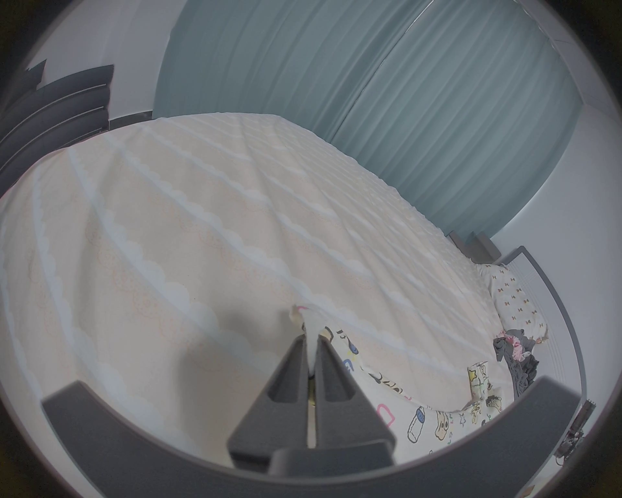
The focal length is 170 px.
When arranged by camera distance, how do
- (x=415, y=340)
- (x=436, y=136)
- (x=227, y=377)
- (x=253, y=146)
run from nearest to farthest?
(x=227, y=377) → (x=415, y=340) → (x=253, y=146) → (x=436, y=136)

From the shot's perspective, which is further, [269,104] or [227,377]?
[269,104]

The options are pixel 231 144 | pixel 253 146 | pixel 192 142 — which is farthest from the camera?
pixel 253 146

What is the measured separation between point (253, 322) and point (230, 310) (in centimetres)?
2.0

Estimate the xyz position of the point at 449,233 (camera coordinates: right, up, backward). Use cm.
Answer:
(126.3, 14.2, -123.8)

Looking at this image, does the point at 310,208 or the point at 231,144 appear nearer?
the point at 310,208

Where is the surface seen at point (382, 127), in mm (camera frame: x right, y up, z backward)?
(455, 763, -865)

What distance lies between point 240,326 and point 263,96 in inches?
52.10

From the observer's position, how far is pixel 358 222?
31.3cm

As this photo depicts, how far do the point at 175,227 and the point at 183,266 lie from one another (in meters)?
0.043

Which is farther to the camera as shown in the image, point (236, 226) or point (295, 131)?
point (295, 131)

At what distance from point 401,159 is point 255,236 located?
1.196 meters

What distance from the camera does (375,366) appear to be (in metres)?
0.135

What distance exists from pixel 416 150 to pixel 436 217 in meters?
0.583

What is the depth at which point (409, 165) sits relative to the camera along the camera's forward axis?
0.973 meters

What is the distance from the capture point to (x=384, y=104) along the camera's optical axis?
76.9cm

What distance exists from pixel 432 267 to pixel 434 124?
1035mm

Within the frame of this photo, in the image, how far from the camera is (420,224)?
642mm

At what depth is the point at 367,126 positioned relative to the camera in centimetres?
88.1

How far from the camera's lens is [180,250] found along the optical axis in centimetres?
11.9

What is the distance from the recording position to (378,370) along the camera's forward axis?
13.3cm

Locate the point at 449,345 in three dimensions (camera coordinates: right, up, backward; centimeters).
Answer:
(24.6, -17.0, -21.5)

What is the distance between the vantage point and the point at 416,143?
0.867 metres
